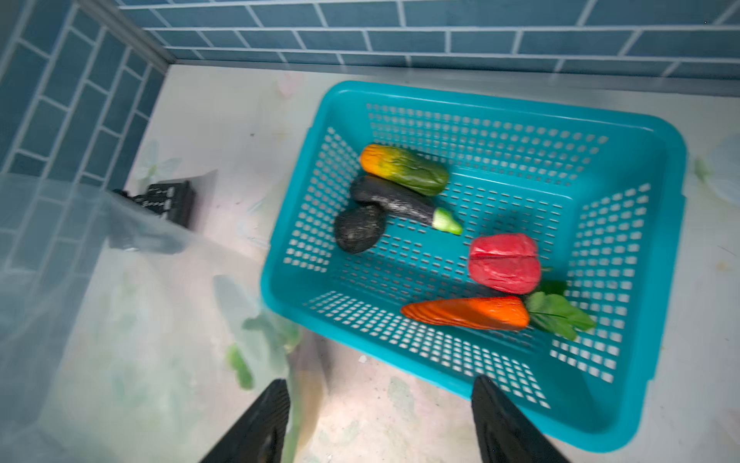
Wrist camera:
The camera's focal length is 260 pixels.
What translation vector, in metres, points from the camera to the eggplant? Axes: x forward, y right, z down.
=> (0.339, 0.032, -0.048)
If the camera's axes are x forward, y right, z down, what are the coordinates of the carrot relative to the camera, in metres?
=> (0.302, 0.106, 0.077)
